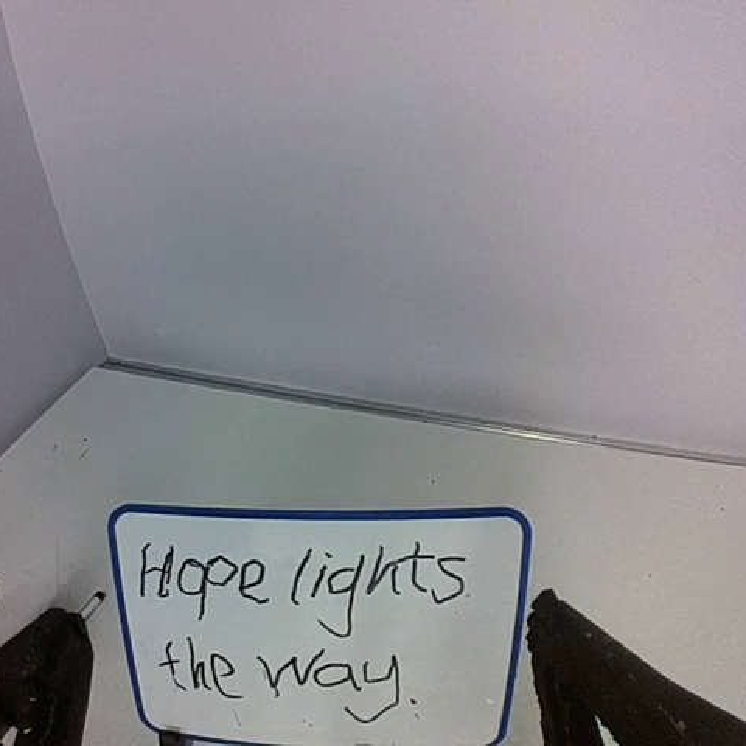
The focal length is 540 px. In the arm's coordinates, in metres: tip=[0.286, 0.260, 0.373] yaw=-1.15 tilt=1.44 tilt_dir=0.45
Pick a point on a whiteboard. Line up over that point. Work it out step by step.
Whiteboard: at (313, 628)
Spot straight below the gripper: below the image
Error right in the image ≈ -0.035 m
Error up in the image ≈ 0.140 m
Image right, in the arm's axes = (cos(yaw), sin(yaw)) = (cos(-1.15), sin(-1.15)) = (0.408, -0.913)
Image up, in the arm's axes = (-sin(yaw), cos(yaw)) = (0.913, 0.408)
Move = error right * image right + error up * image up = -0.035 * (0.408, -0.913) + 0.140 * (0.913, 0.408) = (0.114, 0.089) m
New position = tip + move = (0.286, 0.260) + (0.114, 0.089) = (0.400, 0.349) m
Length of the move = sqrt(0.114^2 + 0.089^2) = 0.145 m
Lined up before the move (within 0.02 m)? 0.145 >= 0.02, so no
